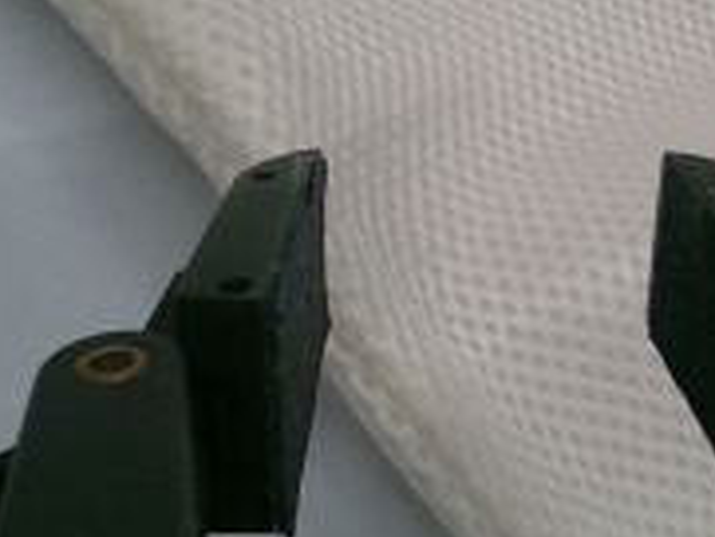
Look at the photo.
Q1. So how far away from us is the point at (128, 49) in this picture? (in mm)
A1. 149 mm.

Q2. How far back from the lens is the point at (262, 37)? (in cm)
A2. 15.8 cm.

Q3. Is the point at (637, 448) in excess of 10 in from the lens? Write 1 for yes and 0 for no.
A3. 0

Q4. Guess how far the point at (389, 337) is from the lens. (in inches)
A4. 5.5 in.

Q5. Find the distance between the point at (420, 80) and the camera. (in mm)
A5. 169 mm.

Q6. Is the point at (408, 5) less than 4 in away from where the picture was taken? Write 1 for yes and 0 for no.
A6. 0

